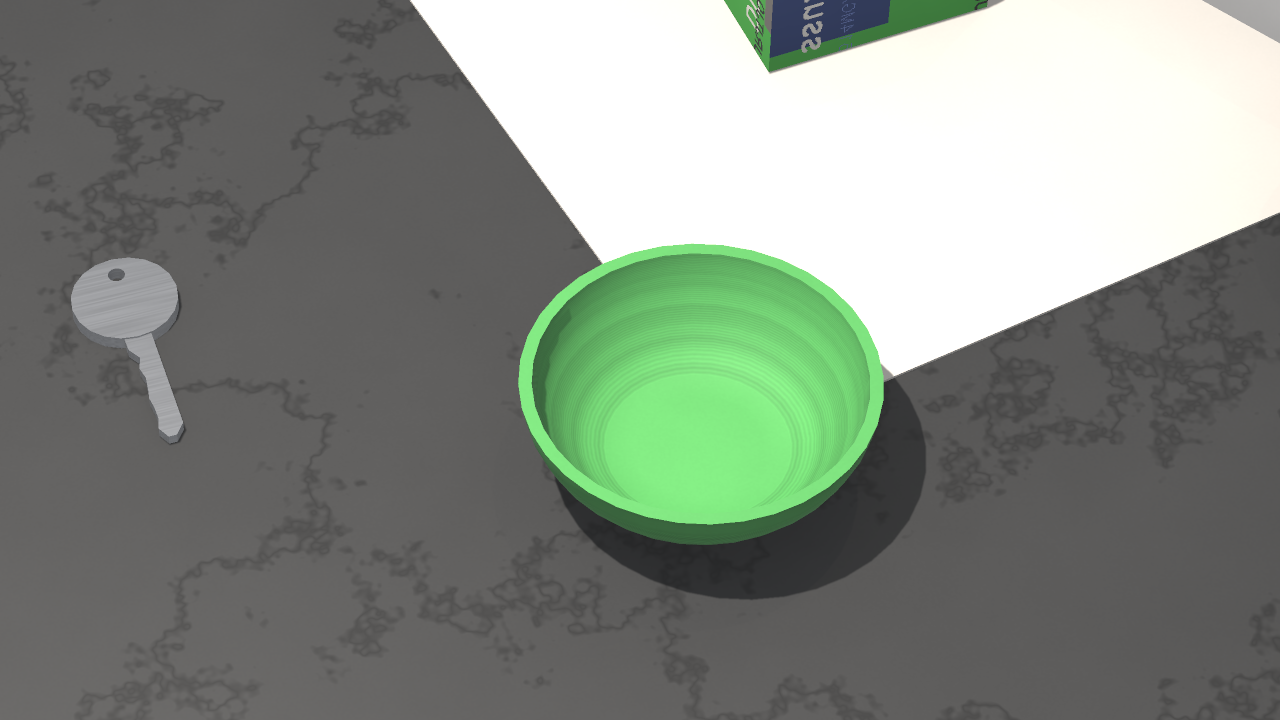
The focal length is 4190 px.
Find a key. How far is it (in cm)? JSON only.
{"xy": [133, 324], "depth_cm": 98.1}
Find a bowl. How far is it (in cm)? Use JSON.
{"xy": [700, 392], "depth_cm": 97.0}
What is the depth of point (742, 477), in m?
0.954
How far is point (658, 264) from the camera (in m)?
0.966
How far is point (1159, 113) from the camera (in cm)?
103.6
